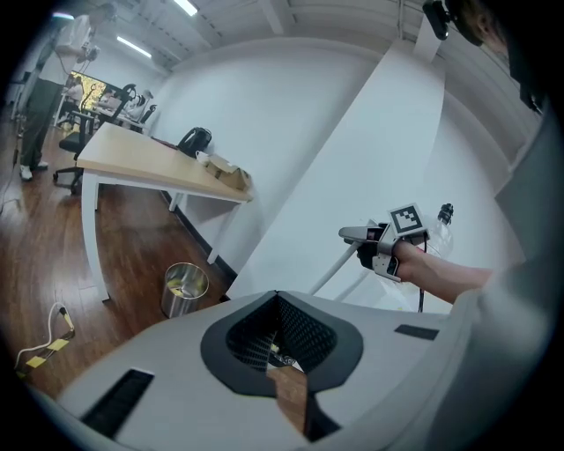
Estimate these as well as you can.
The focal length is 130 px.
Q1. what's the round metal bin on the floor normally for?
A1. It's normally used for throwing away trash.

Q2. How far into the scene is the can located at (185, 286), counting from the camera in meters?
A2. 0.750 m

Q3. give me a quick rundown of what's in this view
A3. It's an indoor workspace with white walls, a dark wood floor and a light wood-topped table with white legs. A gripper's dark, ridged jaws are in the foreground, and on the right someone's hand is holding a device with a black and white square marker on it. More people and desks are visible in the background on the left.

